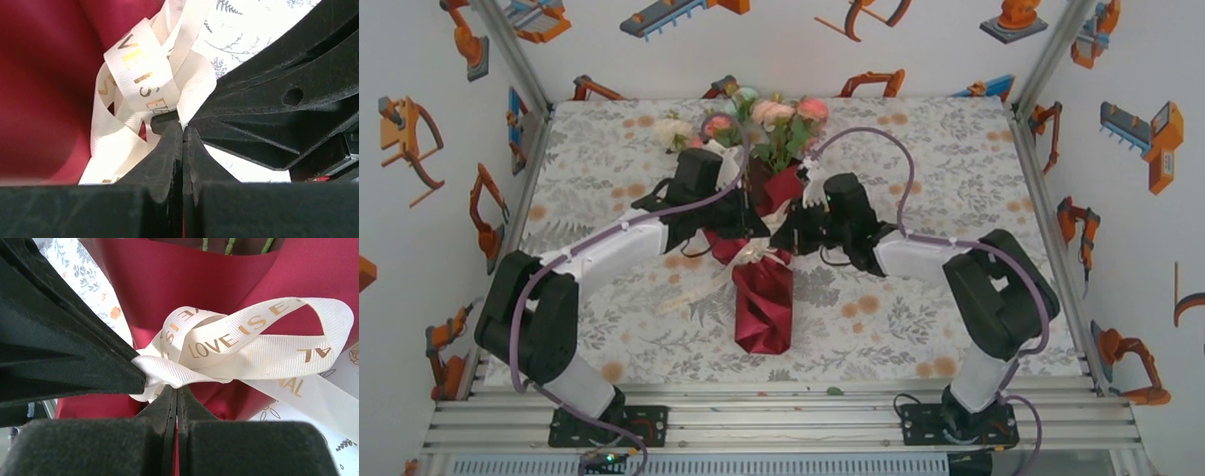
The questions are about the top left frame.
Which way is the ribbon near x=139, y=72 from the fingertips, left or right, and how far?
Left: 19 mm.
I need the distance between the fingertips and the paper near x=30, y=59.
100 mm.
Where along the depth axis is the ribbon near x=139, y=72, counting from the camera?
138 mm.
